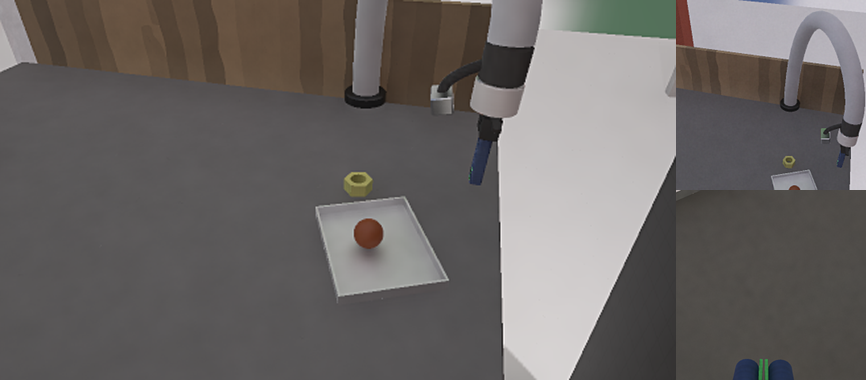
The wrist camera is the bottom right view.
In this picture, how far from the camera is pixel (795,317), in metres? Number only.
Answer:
0.158
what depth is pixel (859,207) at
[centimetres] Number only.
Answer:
14.6
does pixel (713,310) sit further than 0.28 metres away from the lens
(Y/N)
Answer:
N
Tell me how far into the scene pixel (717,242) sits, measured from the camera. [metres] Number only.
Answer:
0.151
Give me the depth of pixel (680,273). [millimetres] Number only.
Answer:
155
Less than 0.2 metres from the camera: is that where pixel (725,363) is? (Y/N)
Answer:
Y
